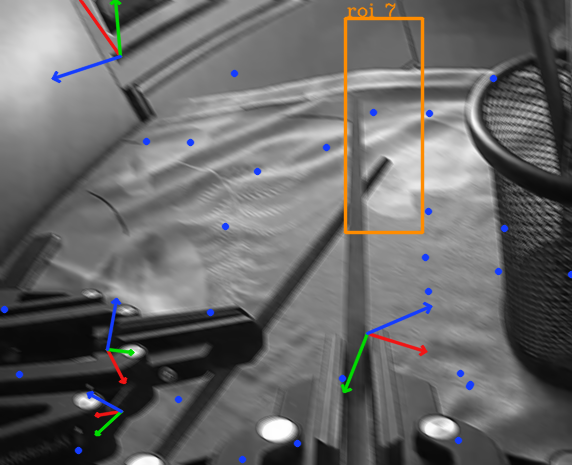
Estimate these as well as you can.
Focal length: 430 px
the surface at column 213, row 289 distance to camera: 259 mm
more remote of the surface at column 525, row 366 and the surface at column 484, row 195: The surface at column 484, row 195
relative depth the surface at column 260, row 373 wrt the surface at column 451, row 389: 47 mm
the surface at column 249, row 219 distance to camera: 297 mm
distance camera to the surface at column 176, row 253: 304 mm
